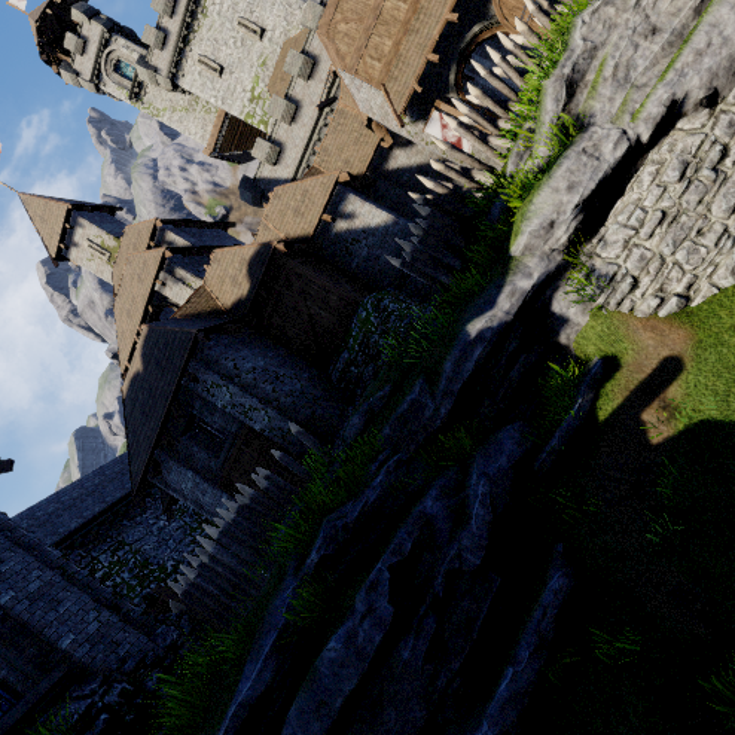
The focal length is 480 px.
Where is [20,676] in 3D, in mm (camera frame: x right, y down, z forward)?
(-6163, 5466, 8700)

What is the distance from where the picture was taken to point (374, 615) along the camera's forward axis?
22.3 ft

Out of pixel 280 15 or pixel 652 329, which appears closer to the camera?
pixel 652 329

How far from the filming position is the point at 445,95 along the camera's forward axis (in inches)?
680

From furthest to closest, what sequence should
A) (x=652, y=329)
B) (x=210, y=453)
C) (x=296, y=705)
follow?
(x=210, y=453) → (x=652, y=329) → (x=296, y=705)

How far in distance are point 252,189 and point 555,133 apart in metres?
29.0

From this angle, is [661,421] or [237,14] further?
[237,14]

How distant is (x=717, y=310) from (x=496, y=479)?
16.9ft

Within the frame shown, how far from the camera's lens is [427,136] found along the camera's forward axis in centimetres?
1756

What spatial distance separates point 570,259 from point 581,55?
157 inches

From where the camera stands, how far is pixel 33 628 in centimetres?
933

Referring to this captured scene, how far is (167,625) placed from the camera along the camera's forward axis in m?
10.5

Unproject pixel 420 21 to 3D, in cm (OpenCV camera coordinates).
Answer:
(187, -1221, 1644)

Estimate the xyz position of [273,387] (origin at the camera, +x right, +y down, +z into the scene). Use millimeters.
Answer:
(-3020, 621, 15322)

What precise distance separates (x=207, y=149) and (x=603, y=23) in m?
41.2

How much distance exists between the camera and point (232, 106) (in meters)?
39.4

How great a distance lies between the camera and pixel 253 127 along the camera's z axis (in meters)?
42.8

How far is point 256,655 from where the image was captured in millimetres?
7220

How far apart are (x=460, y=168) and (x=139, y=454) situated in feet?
47.6

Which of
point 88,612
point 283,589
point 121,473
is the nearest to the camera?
point 283,589

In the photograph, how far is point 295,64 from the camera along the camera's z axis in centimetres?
3152

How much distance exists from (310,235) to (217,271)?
4.02 metres

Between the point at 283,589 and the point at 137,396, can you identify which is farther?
the point at 137,396
